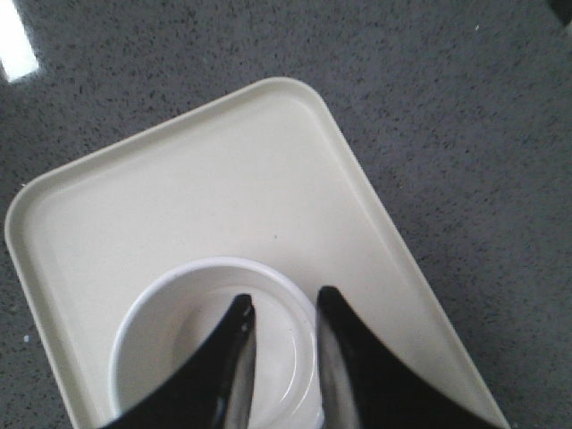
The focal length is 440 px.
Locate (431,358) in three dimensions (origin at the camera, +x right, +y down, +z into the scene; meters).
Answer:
(0.090, 0.094, 0.268)

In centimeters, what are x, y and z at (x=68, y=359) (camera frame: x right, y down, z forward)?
(-12.7, 9.2, 26.2)

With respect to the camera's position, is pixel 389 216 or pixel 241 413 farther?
pixel 389 216

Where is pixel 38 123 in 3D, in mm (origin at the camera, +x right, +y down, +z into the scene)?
(-166, -54, 301)

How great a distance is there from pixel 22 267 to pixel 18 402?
0.078 m

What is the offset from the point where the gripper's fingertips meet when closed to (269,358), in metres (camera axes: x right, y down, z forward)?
(-0.011, 0.061, 0.148)

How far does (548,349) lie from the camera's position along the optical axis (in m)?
0.276

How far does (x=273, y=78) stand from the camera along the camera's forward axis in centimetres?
30.1

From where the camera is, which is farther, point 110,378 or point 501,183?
point 501,183

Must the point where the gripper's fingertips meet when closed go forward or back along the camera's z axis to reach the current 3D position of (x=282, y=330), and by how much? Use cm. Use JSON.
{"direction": "forward", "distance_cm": 15.2}

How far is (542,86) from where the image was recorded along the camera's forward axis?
12.68 inches

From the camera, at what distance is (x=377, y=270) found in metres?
0.281

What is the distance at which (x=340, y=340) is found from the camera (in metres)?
0.087

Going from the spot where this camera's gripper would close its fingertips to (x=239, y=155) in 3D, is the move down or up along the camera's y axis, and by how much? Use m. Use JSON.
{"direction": "up", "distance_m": 0.065}

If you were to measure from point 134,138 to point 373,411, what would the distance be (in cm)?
25.8

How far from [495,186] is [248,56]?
19.5 cm

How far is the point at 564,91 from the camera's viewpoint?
12.67 inches

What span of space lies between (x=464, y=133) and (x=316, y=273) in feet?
0.474

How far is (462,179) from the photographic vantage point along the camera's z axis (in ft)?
0.989

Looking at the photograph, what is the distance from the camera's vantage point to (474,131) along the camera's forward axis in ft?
1.020

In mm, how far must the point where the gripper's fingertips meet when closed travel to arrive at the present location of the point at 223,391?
47

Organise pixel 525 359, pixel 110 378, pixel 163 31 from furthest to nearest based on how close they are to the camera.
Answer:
pixel 163 31 → pixel 525 359 → pixel 110 378

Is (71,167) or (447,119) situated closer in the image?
(71,167)

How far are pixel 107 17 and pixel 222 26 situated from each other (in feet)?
0.275

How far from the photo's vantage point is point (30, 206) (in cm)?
28.1

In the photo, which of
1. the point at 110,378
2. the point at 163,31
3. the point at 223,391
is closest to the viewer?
the point at 223,391

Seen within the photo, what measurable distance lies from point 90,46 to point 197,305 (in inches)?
7.93
